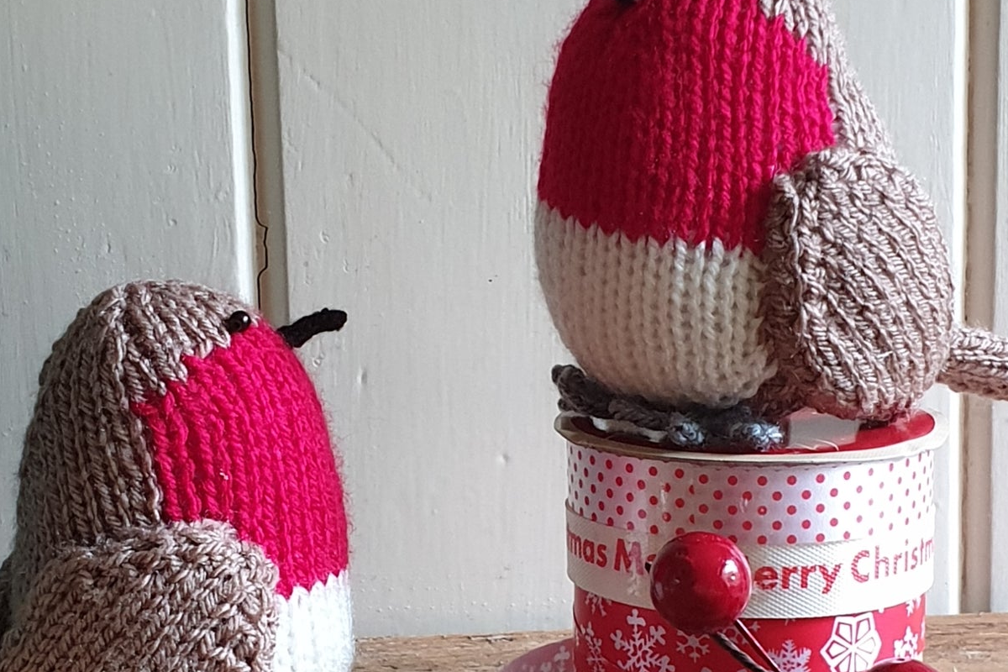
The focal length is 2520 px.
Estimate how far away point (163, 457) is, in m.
0.540
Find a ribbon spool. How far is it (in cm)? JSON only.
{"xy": [796, 604], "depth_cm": 56.0}
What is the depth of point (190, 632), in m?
0.532
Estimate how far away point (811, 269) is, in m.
0.534
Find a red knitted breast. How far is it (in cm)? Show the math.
Position in the image: (679, 112)
Opposite edges: (542, 197), (803, 40)
Span in pixels = √((803 - 542)² + (197 - 40)²) = 305 px
Physical span ≈ 6.6 cm
Depth = focal length × physical span / span in pixels = 2520 × 6.6 / 305 = 54.5 cm
